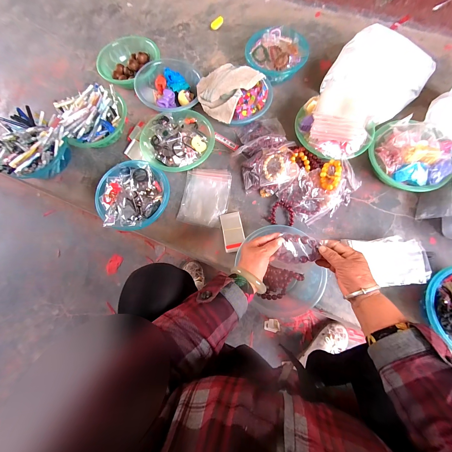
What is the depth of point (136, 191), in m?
0.60
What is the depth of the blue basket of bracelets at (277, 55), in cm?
79.3
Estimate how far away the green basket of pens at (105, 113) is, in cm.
72.5
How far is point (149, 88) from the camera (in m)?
0.72
